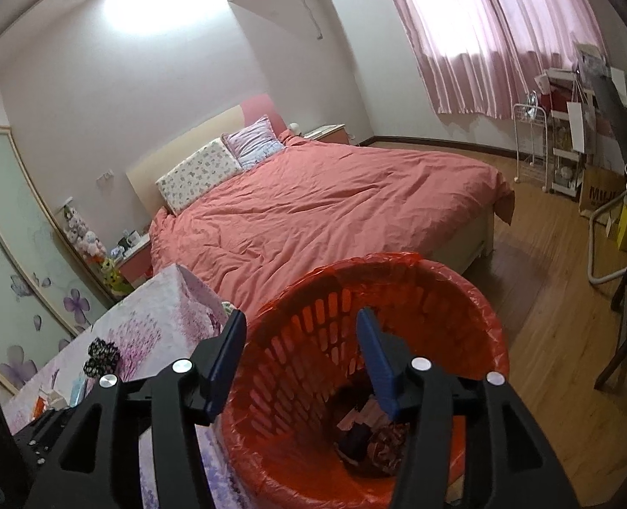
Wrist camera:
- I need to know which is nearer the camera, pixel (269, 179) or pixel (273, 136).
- Pixel (269, 179)
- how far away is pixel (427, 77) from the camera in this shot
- About 1.69 m
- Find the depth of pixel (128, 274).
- About 1.69 m
